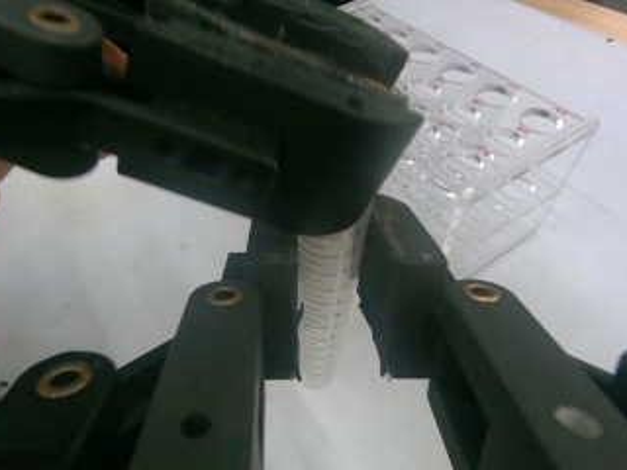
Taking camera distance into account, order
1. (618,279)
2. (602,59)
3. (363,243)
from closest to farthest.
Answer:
(363,243), (618,279), (602,59)

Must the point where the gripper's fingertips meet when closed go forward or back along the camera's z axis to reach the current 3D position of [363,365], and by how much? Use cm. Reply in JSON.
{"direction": "forward", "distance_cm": 7.9}

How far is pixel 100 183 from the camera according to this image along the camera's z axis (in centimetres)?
26.8

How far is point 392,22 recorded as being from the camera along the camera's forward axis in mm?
247

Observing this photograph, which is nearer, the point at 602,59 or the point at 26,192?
the point at 26,192

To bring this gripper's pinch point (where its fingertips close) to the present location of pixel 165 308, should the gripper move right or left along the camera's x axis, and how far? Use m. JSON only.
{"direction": "left", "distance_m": 0.079}

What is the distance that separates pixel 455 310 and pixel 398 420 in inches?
4.49

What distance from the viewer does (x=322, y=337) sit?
129mm

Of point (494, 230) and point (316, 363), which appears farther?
point (494, 230)

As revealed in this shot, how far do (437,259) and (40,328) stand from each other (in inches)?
7.98

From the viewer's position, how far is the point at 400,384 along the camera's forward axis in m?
0.19

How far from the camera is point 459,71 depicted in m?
0.22

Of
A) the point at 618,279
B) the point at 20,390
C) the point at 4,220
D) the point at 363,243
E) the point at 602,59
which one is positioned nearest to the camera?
the point at 20,390

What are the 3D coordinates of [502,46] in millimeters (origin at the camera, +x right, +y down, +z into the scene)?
(160, -160, 365)

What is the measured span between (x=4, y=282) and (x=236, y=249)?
0.12 meters

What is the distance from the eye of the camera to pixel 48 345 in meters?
0.20

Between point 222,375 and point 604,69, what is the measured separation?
15.47 inches

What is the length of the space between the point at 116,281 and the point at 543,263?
224 millimetres

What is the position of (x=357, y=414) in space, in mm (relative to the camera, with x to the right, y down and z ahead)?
(18, 75, 179)

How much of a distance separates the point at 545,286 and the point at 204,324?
0.20m

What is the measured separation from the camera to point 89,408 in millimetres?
61

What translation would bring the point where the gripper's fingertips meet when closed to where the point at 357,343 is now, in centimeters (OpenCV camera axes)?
(1.6, 4.4, 8.6)

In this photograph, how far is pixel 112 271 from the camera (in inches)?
8.88

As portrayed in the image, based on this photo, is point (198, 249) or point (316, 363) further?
point (198, 249)

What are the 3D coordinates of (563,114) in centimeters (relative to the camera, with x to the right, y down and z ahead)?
(10.9, -5.3, 18.9)

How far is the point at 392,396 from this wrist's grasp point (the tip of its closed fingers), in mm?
99

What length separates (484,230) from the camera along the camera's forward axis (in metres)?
0.23
